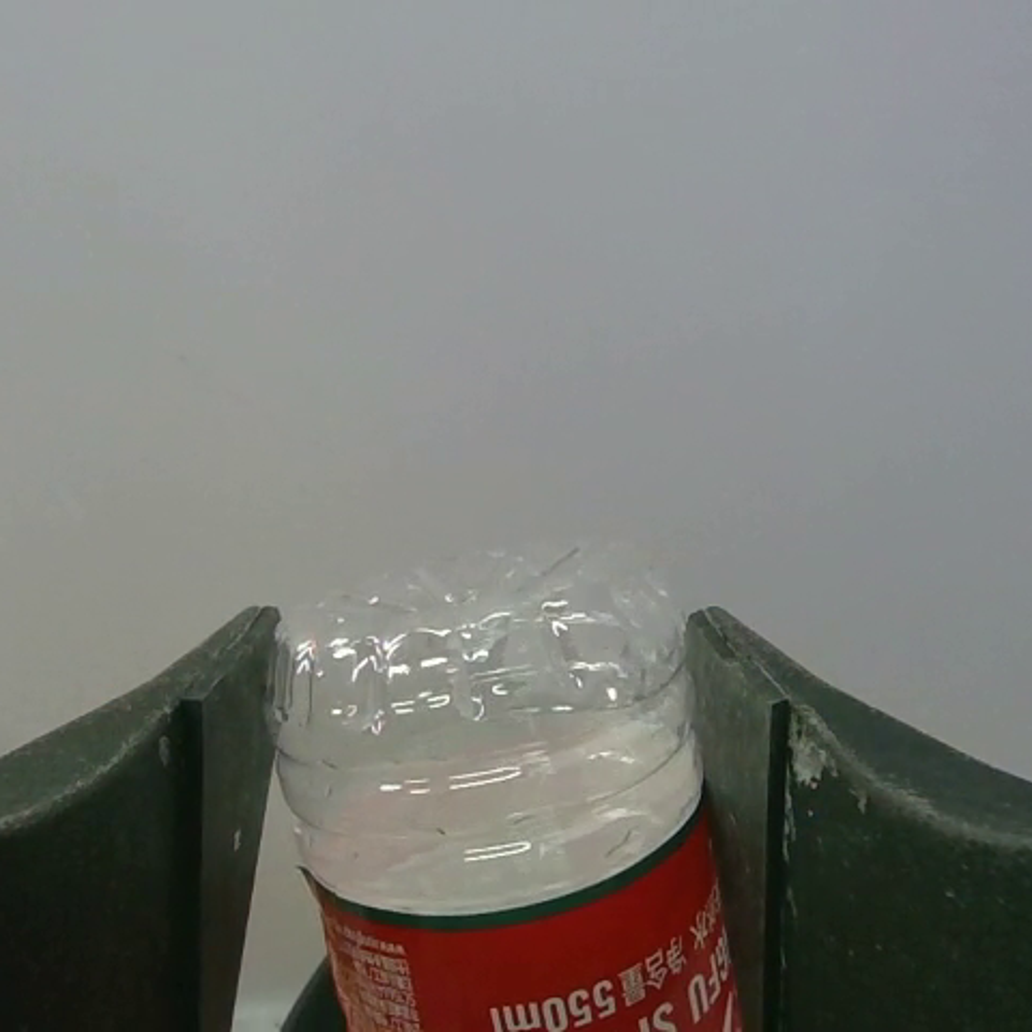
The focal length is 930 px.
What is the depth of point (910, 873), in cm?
6.9
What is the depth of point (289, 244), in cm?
40.4
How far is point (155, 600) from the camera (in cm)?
49.3
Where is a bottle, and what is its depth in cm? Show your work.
Pixel: (489, 762)
Opposite edges: (297, 834), (700, 778)
Apparent size = sqrt((700 - 297)**2 + (834 - 778)**2) = 407 px
Real size ~ 5.2 cm
Distance = focal length * real size / apparent size = 930 * 5.2 / 407 = 11.9 cm
